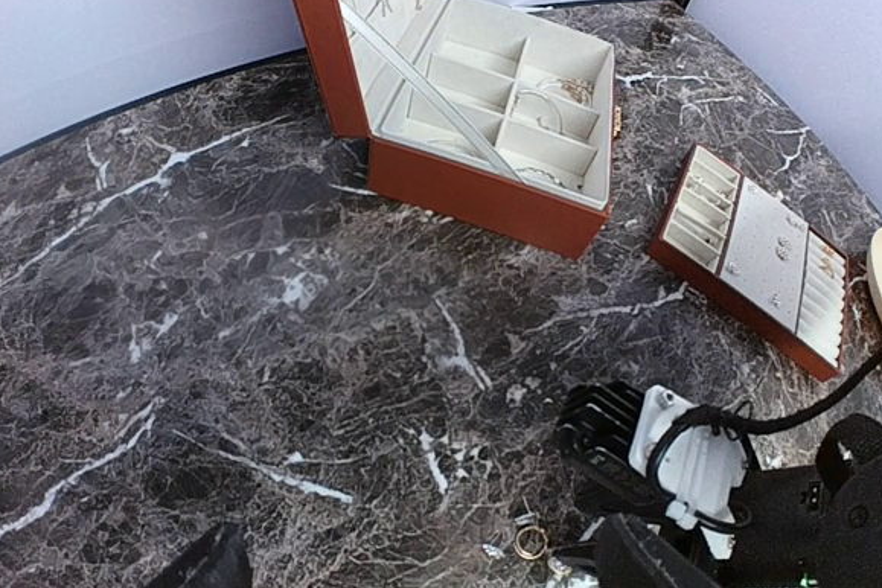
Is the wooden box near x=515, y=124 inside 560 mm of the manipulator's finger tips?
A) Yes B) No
A
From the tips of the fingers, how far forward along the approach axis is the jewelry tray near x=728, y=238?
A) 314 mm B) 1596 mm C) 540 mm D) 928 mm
A
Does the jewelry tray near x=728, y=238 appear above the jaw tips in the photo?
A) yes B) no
A
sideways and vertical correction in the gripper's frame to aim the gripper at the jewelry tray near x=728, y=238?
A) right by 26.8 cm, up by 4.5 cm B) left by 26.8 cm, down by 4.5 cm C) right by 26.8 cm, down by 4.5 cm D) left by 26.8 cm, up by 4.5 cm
C
